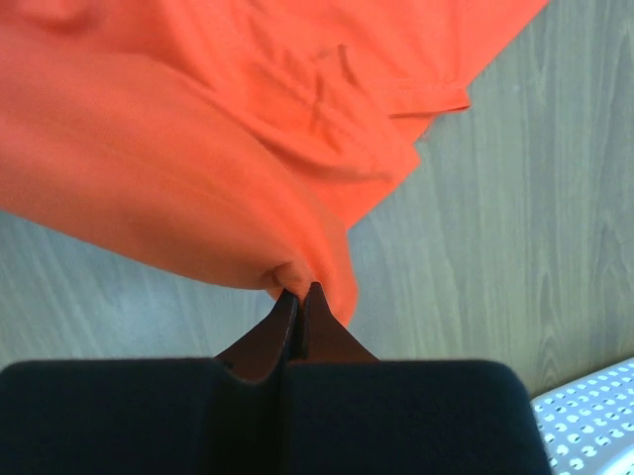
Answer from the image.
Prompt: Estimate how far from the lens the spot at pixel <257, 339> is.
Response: 9.1 cm.

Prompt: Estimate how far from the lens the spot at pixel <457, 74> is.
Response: 22.6 cm.

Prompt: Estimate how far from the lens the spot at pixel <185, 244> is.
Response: 16.2 cm.

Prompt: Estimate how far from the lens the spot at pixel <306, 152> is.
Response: 20.4 cm.

